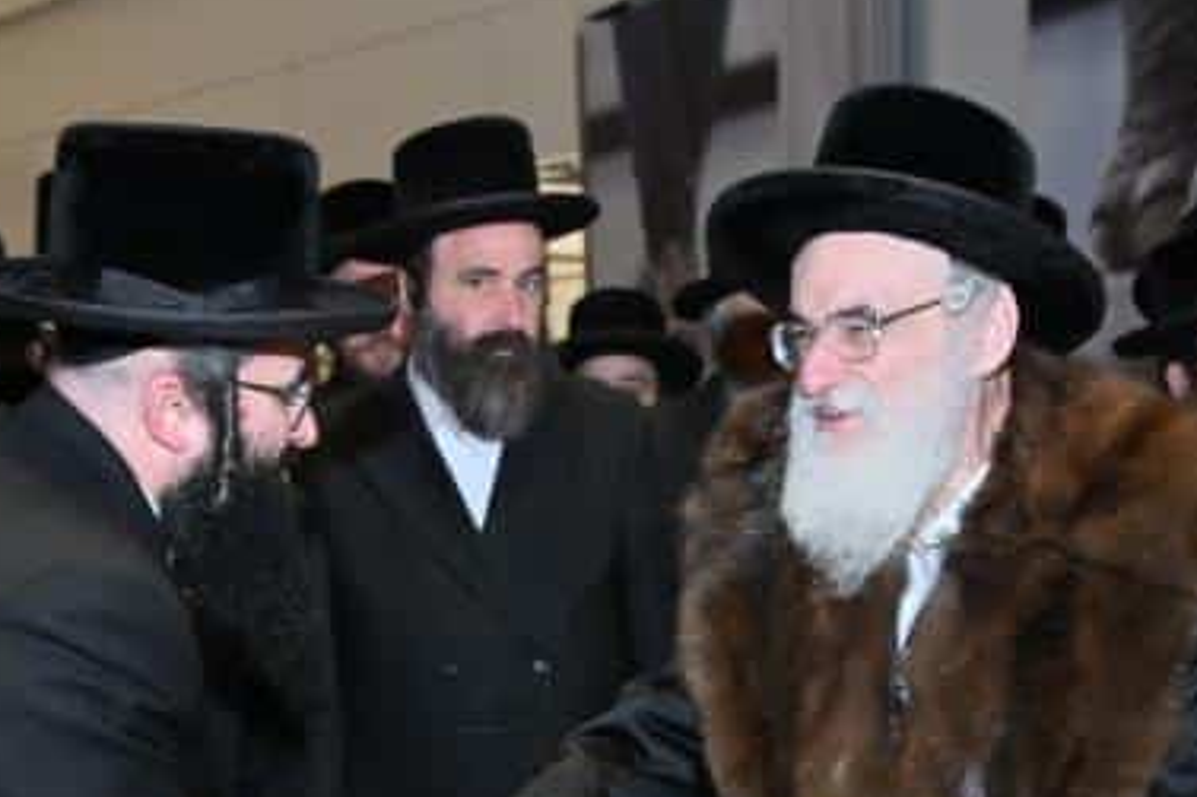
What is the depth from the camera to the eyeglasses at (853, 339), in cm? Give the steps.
Edge pixels: (770, 332), (963, 301)
Real size across the view ≈ 16.4 cm
Apparent size = √((963 - 770)² + (332 - 301)²) = 195 px
Focal length ≈ 2170 px
Distance from the camera = focal length · real size / apparent size = 2170 · 16.4 / 195 = 182.5 cm
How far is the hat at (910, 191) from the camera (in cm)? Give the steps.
Edge pixels: (709, 254), (1101, 278)
Real size across the view ≈ 33.3 cm
Apparent size = √((1101 - 709)² + (278 - 254)²) = 393 px
Distance from the camera = focal length · real size / apparent size = 2170 · 33.3 / 393 = 183.9 cm
